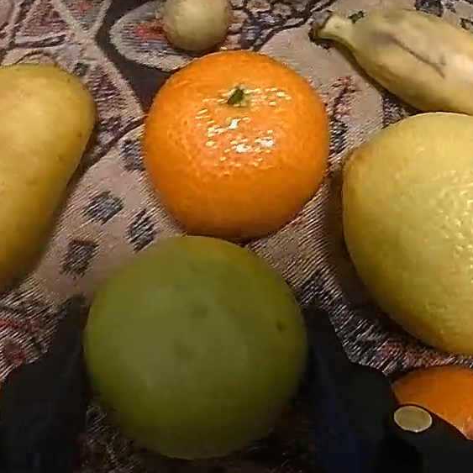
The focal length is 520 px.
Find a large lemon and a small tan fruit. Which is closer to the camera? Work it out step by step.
Large lemon: at (459, 243), depth ~ 9.2 cm
Small tan fruit: at (198, 13), depth ~ 15.2 cm
Compare the depths: 9.2 < 15.2
Answer: large lemon
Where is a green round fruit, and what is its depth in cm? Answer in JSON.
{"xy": [194, 345], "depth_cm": 8.7}
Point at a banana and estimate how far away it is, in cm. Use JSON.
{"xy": [459, 88], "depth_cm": 13.7}
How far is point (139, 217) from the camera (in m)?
0.143
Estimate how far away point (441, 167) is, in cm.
9.7
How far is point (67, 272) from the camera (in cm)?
13.6
